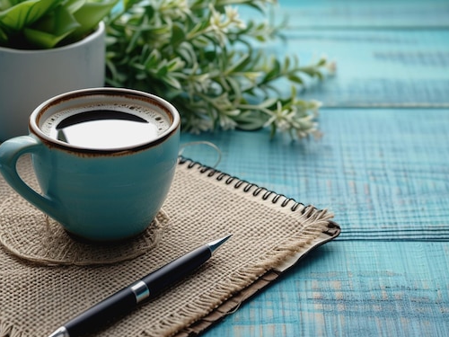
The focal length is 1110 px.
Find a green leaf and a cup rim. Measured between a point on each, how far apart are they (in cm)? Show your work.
Green leaf: pixel (51, 29), depth ≈ 76.8 cm
Cup rim: pixel (104, 93), depth ≈ 69.2 cm
Difference across the image ≈ 7.0 cm
Depth difference = 76.8 - 69.2 = 7.6 cm
Distance = √(difference across the image² + depth difference²) = √(7.0² + 7.6²) = 10.3 cm
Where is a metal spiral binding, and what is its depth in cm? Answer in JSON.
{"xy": [250, 186], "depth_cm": 74.6}
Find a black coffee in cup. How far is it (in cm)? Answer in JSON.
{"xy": [106, 125], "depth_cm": 67.5}
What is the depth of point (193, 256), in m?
0.660
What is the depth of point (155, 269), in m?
0.663
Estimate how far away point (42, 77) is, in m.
0.768
